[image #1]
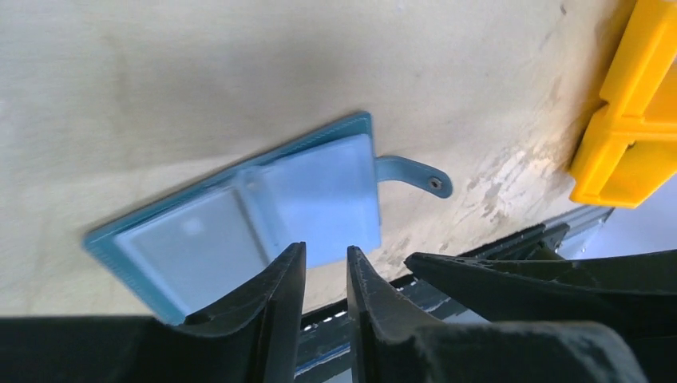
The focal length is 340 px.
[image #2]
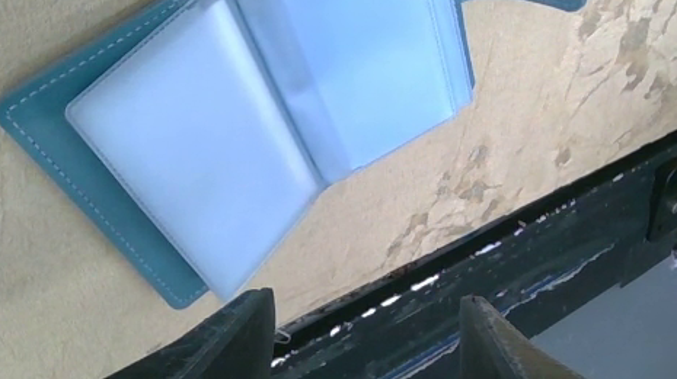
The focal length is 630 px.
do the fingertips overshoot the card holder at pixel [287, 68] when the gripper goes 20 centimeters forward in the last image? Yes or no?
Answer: Yes.
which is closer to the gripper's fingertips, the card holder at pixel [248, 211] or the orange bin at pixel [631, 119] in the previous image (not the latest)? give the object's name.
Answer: The card holder.
